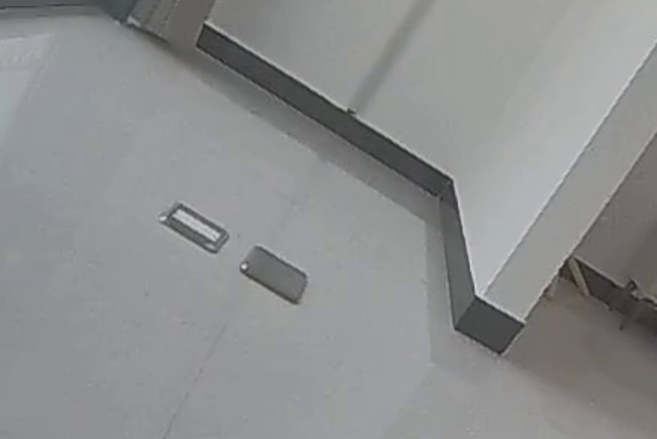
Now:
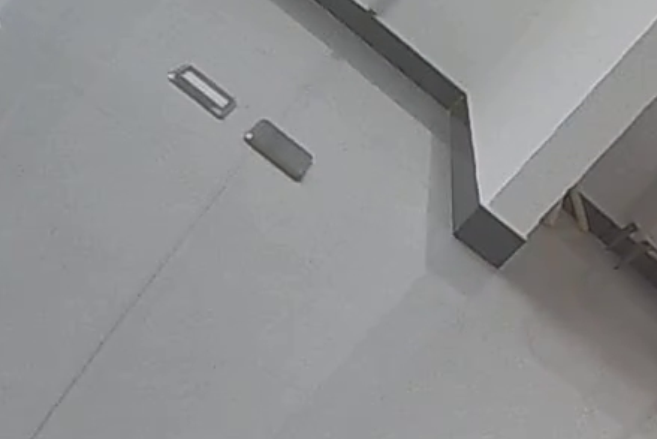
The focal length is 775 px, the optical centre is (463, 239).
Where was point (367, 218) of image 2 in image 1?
[368, 325]
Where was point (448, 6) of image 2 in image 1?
[423, 97]
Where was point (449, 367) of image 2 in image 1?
out of view
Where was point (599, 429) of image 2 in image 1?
out of view
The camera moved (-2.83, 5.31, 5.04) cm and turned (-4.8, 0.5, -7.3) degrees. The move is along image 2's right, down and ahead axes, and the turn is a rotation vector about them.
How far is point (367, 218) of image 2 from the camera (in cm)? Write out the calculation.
Same point in image 1: (368, 325)
Lens distortion: small
With the camera's turn undone = (368, 325) rotated by (4.8, -0.5, 7.3) degrees = (356, 247)
Shift in y = 247 - 218 = 29 px
Pixels from centre = 247 - 239 = 8 px
Depth = (focal length * move down - pixels from centre * move ahead) / shift = (775 * 5.31 - 8 * 5.04) / 29 = (4115.25 - 40.32) / 29 = 4074.93 / 29 = 140.5 cm
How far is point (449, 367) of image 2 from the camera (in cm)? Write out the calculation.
Same point in image 1: out of view, so can't triangulate
Estimated depth ≈ 116.2 cm
